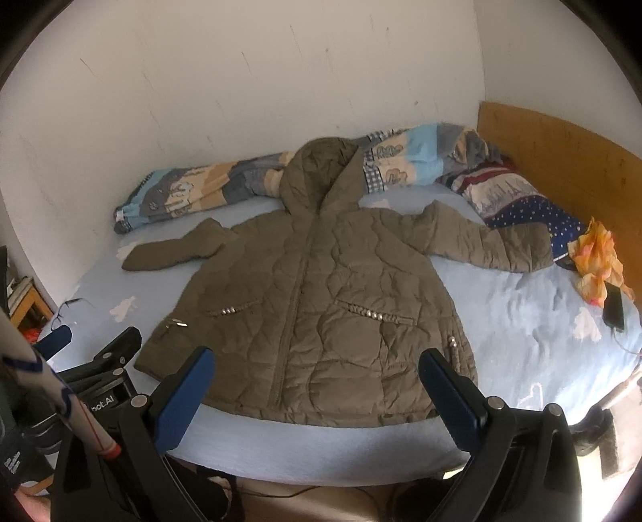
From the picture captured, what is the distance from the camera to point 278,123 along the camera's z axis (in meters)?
1.105

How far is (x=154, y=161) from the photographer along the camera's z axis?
1019mm

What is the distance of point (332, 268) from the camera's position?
0.528m

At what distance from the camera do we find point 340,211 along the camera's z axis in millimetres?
705

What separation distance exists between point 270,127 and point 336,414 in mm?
1306

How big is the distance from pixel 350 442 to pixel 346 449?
13 mm

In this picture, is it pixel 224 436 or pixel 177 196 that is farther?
pixel 177 196

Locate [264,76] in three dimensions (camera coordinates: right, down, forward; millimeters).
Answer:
(-271, -998, 909)

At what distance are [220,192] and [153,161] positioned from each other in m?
0.601

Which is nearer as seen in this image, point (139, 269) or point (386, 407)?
point (386, 407)

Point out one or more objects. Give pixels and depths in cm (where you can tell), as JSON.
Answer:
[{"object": "orange cloth", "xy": [598, 261]}, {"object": "olive quilted hooded jacket", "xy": [317, 297], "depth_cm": 47.3}, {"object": "rolled patterned quilt", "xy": [209, 189], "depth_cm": 89.4}, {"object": "phone", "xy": [614, 309]}, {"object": "light blue bed", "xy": [534, 345]}, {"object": "wooden headboard", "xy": [562, 153]}]

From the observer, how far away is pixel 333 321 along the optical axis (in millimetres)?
434

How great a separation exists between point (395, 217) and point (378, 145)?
44.1cm

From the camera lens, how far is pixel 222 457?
32.3cm

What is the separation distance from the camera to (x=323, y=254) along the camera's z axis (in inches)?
22.18

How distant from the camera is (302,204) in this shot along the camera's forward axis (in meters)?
0.734

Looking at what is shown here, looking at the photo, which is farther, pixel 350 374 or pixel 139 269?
pixel 139 269

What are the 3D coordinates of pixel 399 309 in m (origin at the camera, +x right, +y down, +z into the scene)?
(0.153, 0.063, 0.441)
